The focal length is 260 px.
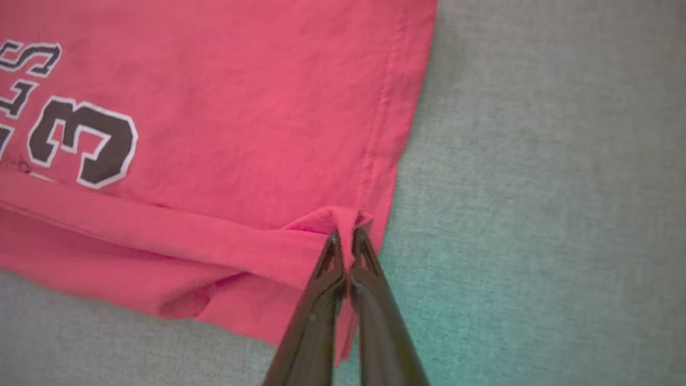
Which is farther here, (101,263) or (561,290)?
(101,263)

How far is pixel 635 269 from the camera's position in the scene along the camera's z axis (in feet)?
0.356

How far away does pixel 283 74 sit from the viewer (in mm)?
139

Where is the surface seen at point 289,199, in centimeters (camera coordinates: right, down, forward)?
(-2.6, -0.8, 12.9)

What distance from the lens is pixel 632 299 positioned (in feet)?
0.353

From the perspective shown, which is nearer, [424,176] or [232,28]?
[424,176]

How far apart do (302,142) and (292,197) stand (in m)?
0.028

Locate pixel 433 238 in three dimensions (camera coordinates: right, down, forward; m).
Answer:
(0.041, 0.011, 0.121)

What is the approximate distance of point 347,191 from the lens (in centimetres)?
12.5

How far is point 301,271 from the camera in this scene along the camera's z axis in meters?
0.112

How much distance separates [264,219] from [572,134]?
0.150m

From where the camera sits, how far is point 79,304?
0.495 ft

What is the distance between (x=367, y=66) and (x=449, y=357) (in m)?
0.143

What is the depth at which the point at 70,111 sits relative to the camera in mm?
154

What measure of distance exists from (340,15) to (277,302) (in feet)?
0.494

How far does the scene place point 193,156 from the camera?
0.139 metres

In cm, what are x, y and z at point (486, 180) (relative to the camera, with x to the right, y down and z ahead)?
(6.6, -1.6, 12.1)

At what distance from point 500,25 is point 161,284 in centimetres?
21.2

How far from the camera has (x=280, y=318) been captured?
0.123 m

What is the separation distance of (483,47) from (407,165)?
0.073 m
